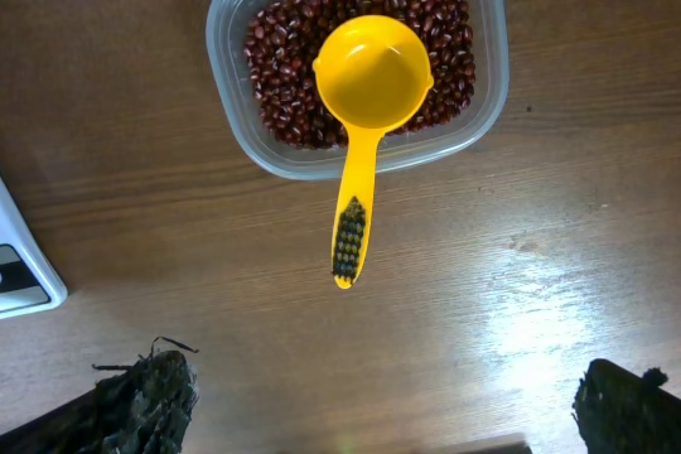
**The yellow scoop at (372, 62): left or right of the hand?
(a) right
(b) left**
b

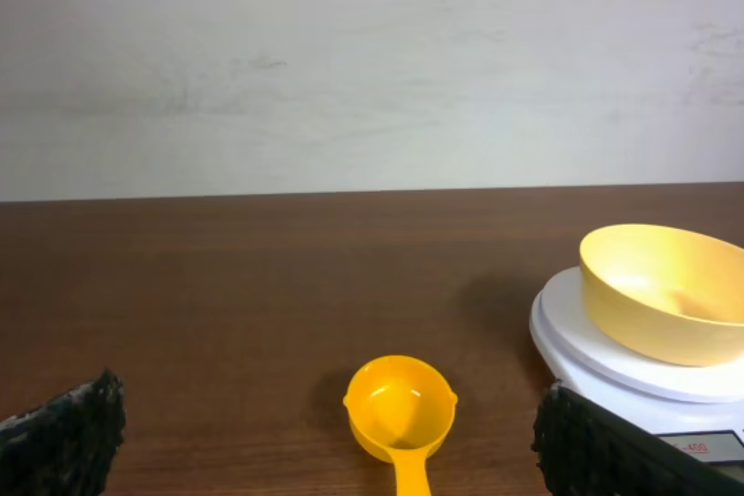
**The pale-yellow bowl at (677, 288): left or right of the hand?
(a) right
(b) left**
a

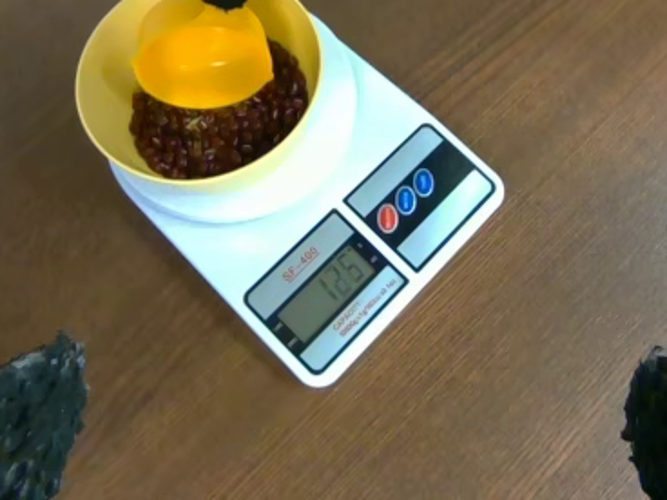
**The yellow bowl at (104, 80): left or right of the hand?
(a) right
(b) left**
b

